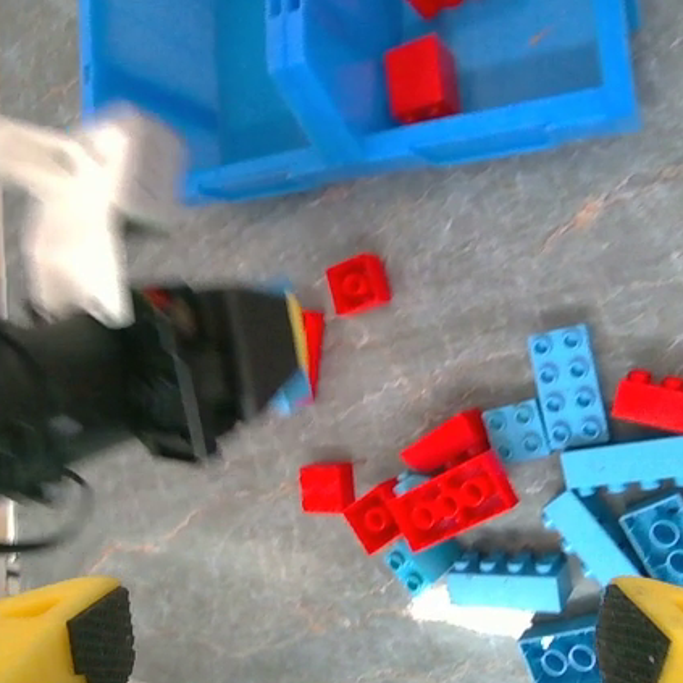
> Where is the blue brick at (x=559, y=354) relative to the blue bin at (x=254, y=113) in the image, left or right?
right
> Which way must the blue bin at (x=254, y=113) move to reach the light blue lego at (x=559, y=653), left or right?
right
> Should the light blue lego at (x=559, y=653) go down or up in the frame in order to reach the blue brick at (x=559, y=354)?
up
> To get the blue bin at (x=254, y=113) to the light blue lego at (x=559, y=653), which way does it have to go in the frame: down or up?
down
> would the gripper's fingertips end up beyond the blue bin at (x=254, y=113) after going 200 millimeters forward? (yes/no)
No.
